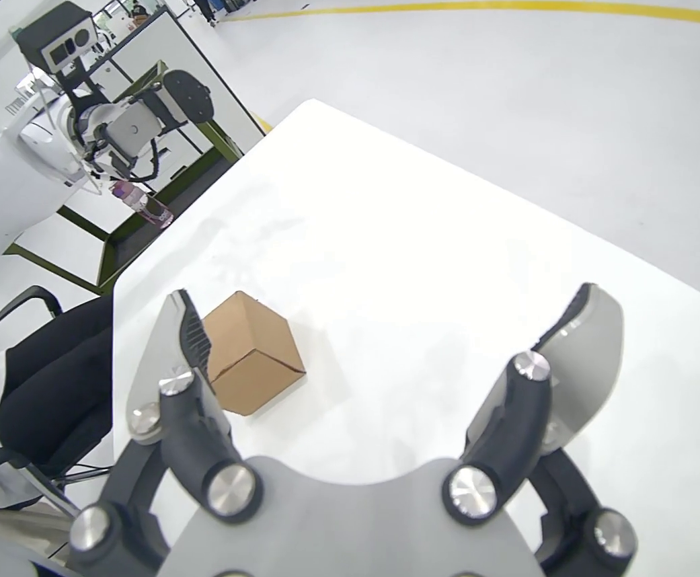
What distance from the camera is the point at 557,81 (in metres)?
1.112

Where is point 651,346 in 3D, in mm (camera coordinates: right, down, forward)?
(213, 42, 204)

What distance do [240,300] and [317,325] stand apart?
0.295 ft

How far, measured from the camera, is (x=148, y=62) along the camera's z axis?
3.977 feet

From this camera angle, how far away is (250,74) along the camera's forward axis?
95.57 inches

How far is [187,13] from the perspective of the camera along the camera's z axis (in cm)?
400.1

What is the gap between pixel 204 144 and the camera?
1459 mm

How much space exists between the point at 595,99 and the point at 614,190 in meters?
0.427

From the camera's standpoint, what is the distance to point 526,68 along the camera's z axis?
1217mm

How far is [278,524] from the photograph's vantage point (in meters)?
0.057

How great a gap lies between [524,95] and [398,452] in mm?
1430

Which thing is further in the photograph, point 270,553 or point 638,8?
point 638,8

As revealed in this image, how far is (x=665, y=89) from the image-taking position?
2.900 ft

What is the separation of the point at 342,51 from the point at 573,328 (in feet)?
8.335

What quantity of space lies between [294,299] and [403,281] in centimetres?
14.7

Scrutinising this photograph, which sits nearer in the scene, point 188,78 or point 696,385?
point 696,385

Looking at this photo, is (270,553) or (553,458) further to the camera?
(553,458)

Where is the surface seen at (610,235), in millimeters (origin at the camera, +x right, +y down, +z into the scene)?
(723, -146, 806)

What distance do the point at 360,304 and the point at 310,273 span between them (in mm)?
94

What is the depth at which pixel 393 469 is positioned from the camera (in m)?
0.263

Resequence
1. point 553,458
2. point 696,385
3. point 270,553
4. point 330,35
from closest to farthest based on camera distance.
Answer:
point 270,553 → point 553,458 → point 696,385 → point 330,35

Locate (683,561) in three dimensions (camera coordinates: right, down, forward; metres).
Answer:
(0.187, 0.158, 0.153)

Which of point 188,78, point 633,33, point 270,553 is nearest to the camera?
point 270,553
